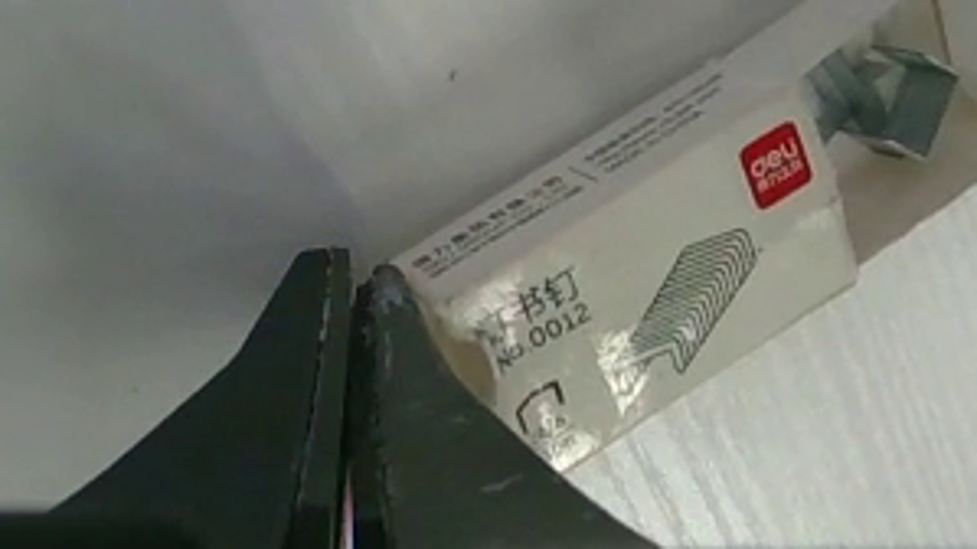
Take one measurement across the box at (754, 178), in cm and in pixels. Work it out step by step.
Real span ≈ 3.2 cm
Edges: (690, 78), (829, 296)
Apparent span = sqrt((829 - 690)^2 + (296 - 78)^2) = 259 px
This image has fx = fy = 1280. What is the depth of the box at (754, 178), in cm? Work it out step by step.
Depth = focal length * real span / apparent span = 1280 * 3.2 / 259 = 15.8 cm
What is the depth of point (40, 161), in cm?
13.5
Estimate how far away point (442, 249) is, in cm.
14.7
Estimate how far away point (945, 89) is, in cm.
16.2
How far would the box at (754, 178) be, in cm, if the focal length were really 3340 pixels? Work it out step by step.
Depth = focal length * real span / apparent span = 3340 * 3.2 / 259 = 41.3 cm
